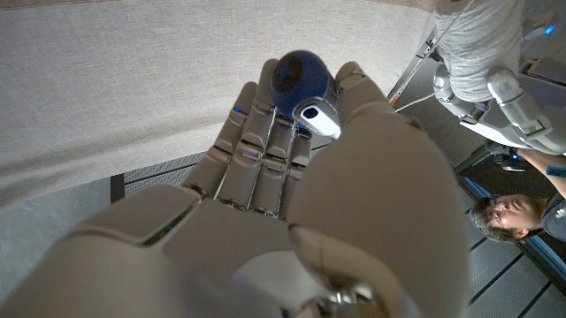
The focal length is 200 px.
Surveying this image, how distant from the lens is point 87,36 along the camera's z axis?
15.20 inches

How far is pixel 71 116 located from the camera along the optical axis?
475 mm

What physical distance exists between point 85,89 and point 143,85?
113 millimetres

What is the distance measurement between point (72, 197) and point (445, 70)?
148.2cm

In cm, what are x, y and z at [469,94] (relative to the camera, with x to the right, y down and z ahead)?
(19.1, -7.0, 20.5)

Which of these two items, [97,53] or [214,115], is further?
[214,115]

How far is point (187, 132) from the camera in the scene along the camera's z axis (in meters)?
0.652

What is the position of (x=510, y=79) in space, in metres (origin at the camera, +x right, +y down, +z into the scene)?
(0.198, -0.071, 0.174)

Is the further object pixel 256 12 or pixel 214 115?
pixel 214 115

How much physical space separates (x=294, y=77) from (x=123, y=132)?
656mm

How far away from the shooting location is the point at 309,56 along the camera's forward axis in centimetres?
10.3

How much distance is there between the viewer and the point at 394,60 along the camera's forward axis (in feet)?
2.731

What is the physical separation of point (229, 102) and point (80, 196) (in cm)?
103.5

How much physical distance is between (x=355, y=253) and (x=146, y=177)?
5.563ft

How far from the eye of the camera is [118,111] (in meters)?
0.513

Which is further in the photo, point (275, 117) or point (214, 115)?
point (214, 115)

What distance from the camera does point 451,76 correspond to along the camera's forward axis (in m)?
0.205

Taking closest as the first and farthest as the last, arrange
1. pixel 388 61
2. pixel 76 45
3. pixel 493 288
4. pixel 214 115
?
pixel 76 45
pixel 214 115
pixel 388 61
pixel 493 288

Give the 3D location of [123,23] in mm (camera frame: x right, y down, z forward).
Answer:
(-327, -265, 394)

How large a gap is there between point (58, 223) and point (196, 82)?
0.941m

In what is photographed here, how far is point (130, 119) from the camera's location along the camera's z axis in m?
0.542

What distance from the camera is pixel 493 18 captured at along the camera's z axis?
0.155 metres

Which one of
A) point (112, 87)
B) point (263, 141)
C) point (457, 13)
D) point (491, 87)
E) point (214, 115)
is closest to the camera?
point (263, 141)
